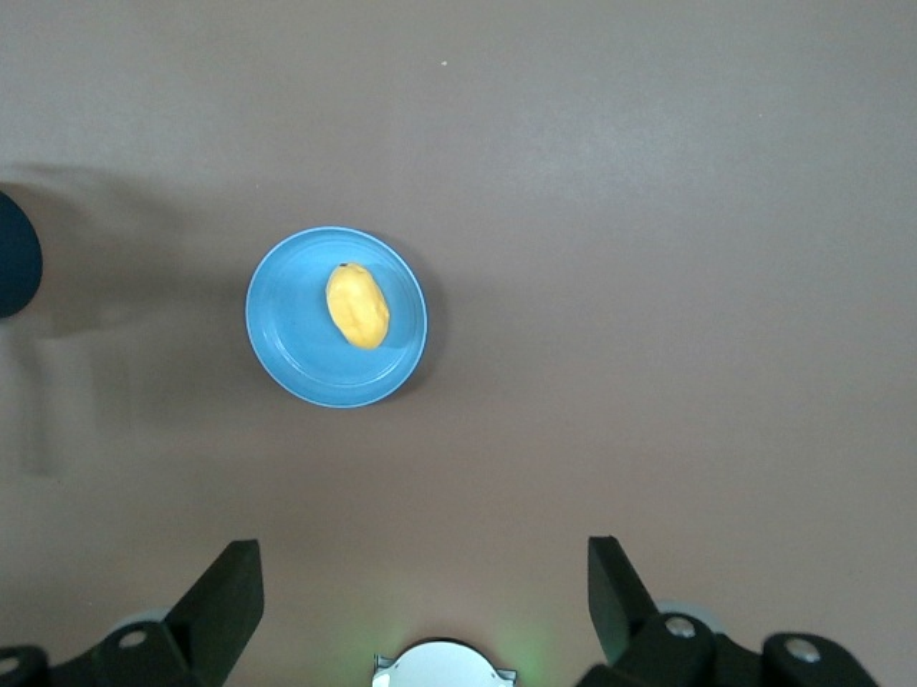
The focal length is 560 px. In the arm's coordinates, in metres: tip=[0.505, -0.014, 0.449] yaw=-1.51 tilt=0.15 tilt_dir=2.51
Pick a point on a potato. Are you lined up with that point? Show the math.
Potato: at (356, 304)
Where the gripper would land: (486, 306)
Offset right in the image ≈ -0.123 m
Offset up in the image ≈ 0.014 m
Image right, in the arm's axes = (cos(yaw), sin(yaw)) = (cos(-1.51), sin(-1.51)) = (0.061, -0.998)
Image up, in the arm's axes = (-sin(yaw), cos(yaw)) = (0.998, 0.061)
Move = offset right × image right + offset up × image up = -0.123 × (0.061, -0.998) + 0.014 × (0.998, 0.061) = (0.006, 0.124) m
Goal = tip + move = (0.505, -0.014) + (0.006, 0.124) = (0.511, 0.110) m
Length of the move = √(0.006² + 0.124²) = 0.124 m
Lined up (within 0.02 m)? 0.124 ≥ 0.02, so no
